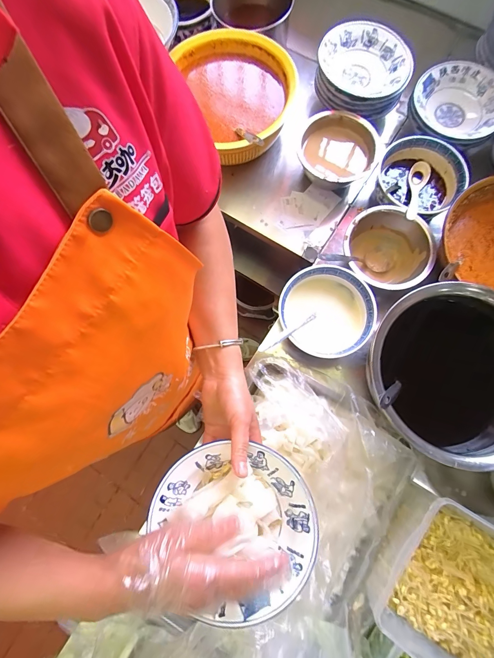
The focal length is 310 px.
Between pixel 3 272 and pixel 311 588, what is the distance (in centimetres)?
51.4

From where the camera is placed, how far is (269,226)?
0.719 metres

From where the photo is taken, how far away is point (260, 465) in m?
0.393

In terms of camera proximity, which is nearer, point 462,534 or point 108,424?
point 108,424

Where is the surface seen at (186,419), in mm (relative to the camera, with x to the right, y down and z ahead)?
(-262, 389, 1312)

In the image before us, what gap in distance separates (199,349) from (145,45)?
306 mm

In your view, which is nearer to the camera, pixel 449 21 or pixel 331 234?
pixel 331 234

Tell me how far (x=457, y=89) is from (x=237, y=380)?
87.0 cm

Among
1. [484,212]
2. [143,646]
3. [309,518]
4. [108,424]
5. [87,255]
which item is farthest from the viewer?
[484,212]

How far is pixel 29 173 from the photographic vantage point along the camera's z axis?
156 millimetres

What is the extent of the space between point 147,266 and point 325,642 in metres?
0.611

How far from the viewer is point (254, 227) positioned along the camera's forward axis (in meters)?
0.721

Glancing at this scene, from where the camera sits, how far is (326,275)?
62.8 cm

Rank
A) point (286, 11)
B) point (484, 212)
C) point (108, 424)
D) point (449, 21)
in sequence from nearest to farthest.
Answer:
point (108, 424), point (484, 212), point (286, 11), point (449, 21)

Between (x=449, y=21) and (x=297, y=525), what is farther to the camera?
(x=449, y=21)

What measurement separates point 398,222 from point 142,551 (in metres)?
0.698

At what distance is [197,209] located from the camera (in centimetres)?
33.1

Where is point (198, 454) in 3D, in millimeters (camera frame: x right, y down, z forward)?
(-60, 157, 383)

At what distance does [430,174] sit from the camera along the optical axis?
27.76 inches

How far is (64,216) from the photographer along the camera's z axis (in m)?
0.175

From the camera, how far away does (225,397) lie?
39.3 centimetres

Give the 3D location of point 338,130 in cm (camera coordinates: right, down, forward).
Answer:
(21.7, -46.9, 72.1)

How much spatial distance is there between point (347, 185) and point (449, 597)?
0.815 m
